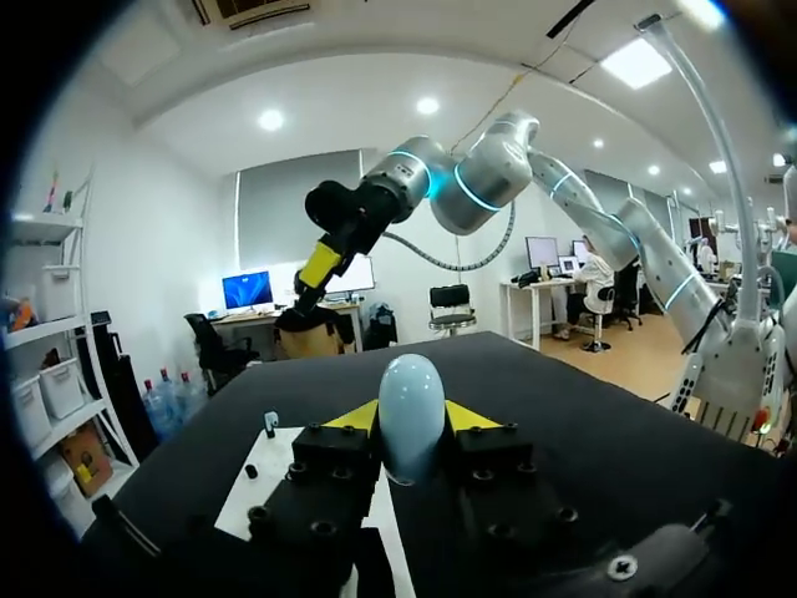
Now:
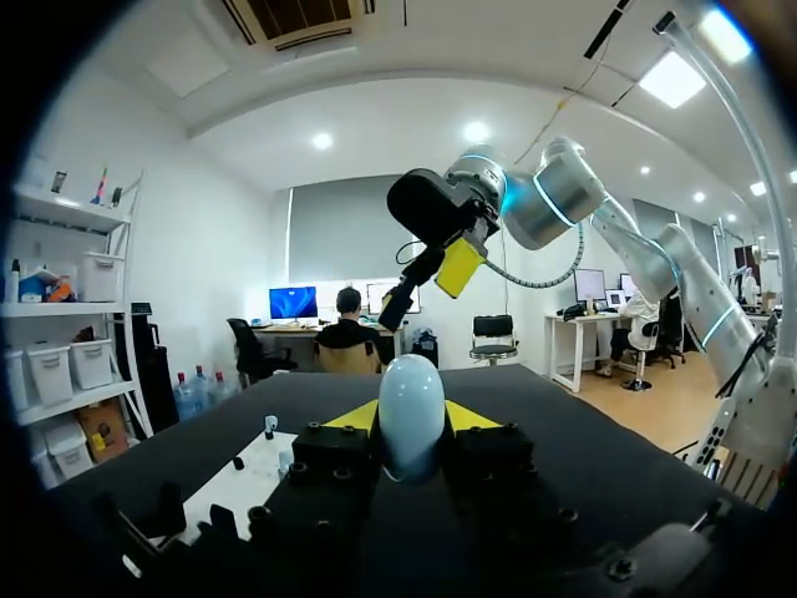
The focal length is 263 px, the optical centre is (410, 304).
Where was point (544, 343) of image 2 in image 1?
[501, 310]
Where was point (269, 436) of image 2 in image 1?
[270, 434]
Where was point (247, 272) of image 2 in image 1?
[199, 263]
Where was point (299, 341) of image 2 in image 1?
[258, 329]
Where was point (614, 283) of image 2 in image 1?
[566, 250]
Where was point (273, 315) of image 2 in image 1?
[228, 305]
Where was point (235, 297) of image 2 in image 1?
[190, 291]
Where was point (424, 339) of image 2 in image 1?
[381, 314]
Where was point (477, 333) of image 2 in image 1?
[434, 304]
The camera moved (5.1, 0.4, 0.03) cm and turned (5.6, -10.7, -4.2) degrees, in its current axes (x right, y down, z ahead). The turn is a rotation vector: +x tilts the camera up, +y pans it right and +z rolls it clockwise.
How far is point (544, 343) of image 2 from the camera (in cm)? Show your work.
Match in image 1: (501, 310)
Lens distortion: too large to triangulate
Depth ≈ 253.8 cm
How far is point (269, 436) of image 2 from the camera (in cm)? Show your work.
Match in image 1: (270, 434)
Lens distortion: too large to triangulate
Depth ≈ 27.7 cm
